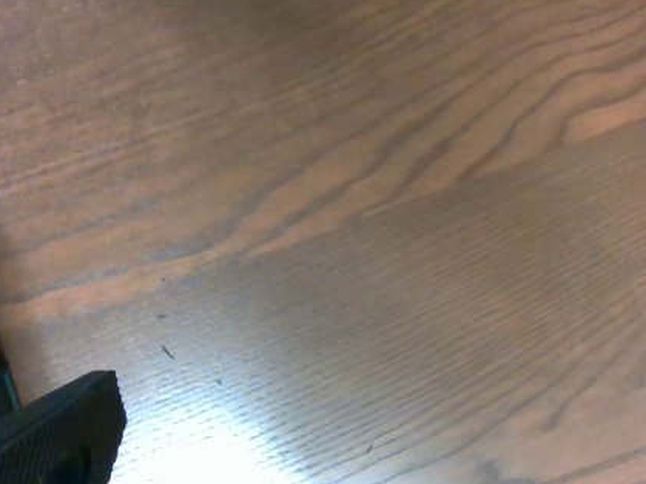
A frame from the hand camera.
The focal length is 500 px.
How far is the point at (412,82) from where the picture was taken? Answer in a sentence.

By my estimate, the point at (412,82) is 31.1 cm from the camera.

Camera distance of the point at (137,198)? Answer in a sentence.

The point at (137,198) has a depth from the camera of 29.5 cm.

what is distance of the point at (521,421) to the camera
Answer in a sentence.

The point at (521,421) appears at a camera distance of 33.1 cm.

